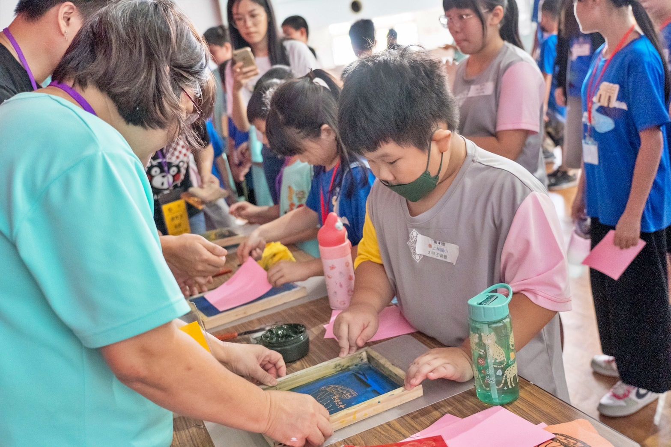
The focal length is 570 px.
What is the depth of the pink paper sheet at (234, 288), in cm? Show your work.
Edge pixels: (216, 308), (264, 269)
True span ≈ 19.6 cm
Span in the image = √((264 - 216)² + (308 - 269)²) = 62 px
Depth = focal length · true span / span in the image = 570 · 19.6 / 62 = 180.2 cm
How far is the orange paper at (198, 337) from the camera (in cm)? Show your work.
Edge pixels: (180, 327), (211, 351)
True span ≈ 7.9 cm
Span in the image = √((211 - 180)² + (351 - 327)²) = 39 px
Depth = focal length · true span / span in the image = 570 · 7.9 / 39 = 115.5 cm
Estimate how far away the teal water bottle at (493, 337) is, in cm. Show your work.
Edge pixels: (489, 286), (497, 405)
True span ≈ 20.4 cm
Span in the image = √((497 - 489)² + (405 - 286)²) = 119 px
Depth = focal length · true span / span in the image = 570 · 20.4 / 119 = 97.7 cm
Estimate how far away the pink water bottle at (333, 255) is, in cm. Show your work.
Edge pixels: (330, 213), (343, 309)
True span ≈ 26.2 cm
Span in the image = √((343 - 330)² + (309 - 213)²) = 97 px
Depth = focal length · true span / span in the image = 570 · 26.2 / 97 = 154.0 cm
